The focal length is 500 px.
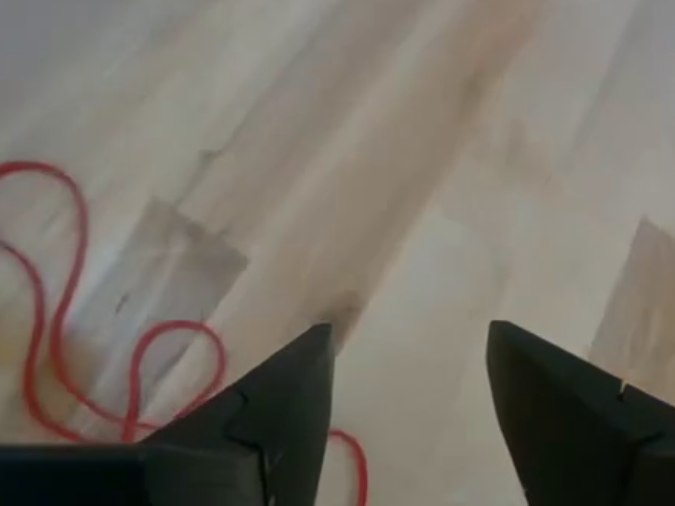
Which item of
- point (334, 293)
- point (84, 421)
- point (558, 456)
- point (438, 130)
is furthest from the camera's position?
point (438, 130)

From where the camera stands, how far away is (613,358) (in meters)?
0.192

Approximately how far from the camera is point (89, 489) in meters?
0.036

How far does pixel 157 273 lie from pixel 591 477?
14.4 centimetres

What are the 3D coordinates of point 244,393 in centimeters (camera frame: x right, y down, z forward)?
(-1.3, 2.0, 7.2)

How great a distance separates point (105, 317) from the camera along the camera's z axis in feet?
0.535

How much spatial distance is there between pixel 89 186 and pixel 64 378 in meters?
0.064

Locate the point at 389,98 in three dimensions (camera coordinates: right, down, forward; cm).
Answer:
(2.2, -6.5, 20.8)

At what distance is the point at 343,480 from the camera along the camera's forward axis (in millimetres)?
161

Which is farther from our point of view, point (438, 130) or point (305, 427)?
point (438, 130)

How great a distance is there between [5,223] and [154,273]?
49 millimetres

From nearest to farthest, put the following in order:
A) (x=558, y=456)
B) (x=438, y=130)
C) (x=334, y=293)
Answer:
(x=558, y=456)
(x=334, y=293)
(x=438, y=130)

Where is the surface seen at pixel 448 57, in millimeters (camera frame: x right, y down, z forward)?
(51, -89, 220)

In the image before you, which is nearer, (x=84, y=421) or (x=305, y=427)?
(x=305, y=427)

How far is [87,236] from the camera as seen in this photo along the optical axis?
0.170 m

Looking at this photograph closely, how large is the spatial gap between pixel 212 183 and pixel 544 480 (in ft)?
0.478

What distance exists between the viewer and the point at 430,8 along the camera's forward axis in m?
0.227

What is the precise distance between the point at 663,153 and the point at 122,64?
0.243 meters

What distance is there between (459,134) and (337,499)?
15.0cm

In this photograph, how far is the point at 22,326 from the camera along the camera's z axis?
0.518 ft

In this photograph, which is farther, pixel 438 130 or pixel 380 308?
pixel 438 130

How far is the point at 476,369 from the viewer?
0.180 metres

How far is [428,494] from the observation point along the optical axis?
0.164 metres
